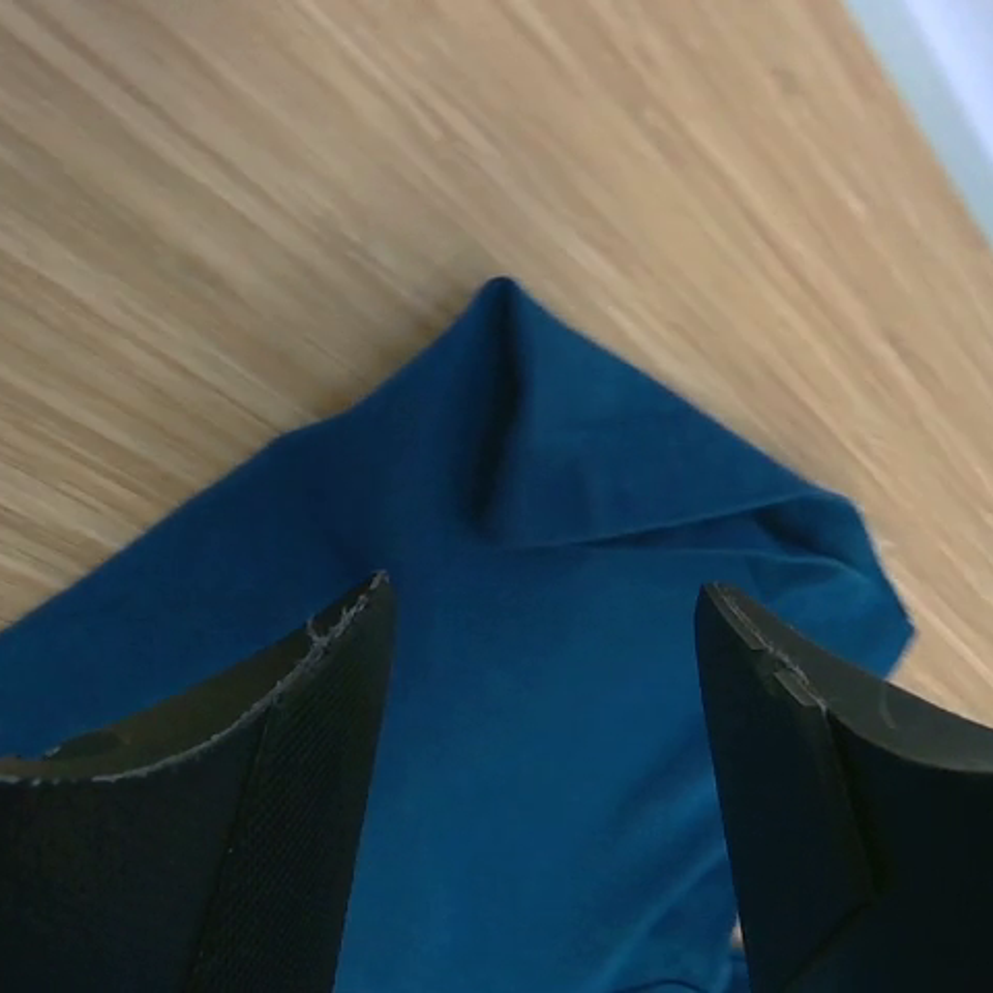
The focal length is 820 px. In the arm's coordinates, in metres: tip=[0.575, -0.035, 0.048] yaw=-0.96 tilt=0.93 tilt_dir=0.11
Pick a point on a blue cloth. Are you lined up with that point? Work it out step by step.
Blue cloth: pixel (547, 505)
Where the gripper would land if lowered vertically: (471, 573)
Error right in the image ~ 0.017 m
Error up in the image ~ 0.014 m
Image right, in the arm's axes = (cos(yaw), sin(yaw)) = (cos(-0.96), sin(-0.96)) = (0.574, -0.819)
Image up, in the arm's axes = (-sin(yaw), cos(yaw)) = (0.819, 0.574)
Move = error right * image right + error up * image up = 0.017 * (0.574, -0.819) + 0.014 * (0.819, 0.574) = (0.021, -0.006) m
New position = tip + move = (0.575, -0.035) + (0.021, -0.006) = (0.596, -0.041) m
Length of the move = sqrt(0.021**2 + (-0.006)**2) = 0.022 m
Lined up (within 0.02 m)? 0.022 >= 0.02, so no
